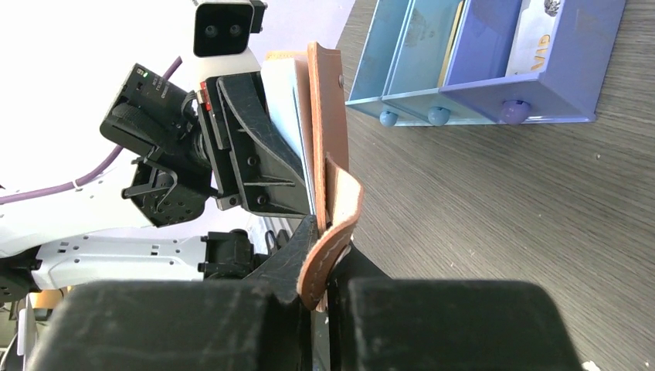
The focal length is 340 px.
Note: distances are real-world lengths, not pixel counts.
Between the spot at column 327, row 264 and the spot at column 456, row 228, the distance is 249 millimetres.
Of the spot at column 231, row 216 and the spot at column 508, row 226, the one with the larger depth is the spot at column 231, row 216.
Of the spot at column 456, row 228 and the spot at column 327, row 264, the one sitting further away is the spot at column 456, row 228.
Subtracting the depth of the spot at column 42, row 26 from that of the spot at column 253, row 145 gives -298 millimetres.
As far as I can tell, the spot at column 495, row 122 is 286 millimetres from the camera.
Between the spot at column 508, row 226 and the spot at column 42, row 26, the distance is 730 millimetres.
